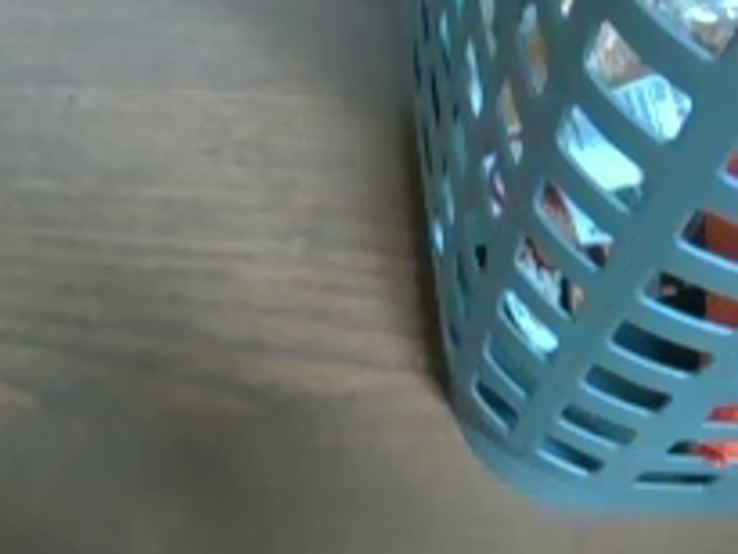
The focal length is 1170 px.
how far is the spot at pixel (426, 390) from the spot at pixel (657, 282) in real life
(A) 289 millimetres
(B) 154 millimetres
(B) 154 millimetres
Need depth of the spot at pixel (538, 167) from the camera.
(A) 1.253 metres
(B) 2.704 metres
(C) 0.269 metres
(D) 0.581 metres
(C) 0.269 metres
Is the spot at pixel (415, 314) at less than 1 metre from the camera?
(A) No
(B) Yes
(B) Yes
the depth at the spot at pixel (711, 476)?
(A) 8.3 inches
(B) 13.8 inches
(B) 13.8 inches
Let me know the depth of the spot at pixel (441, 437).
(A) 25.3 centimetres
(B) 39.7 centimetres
(B) 39.7 centimetres
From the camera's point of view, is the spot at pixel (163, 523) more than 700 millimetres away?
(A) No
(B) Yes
(A) No
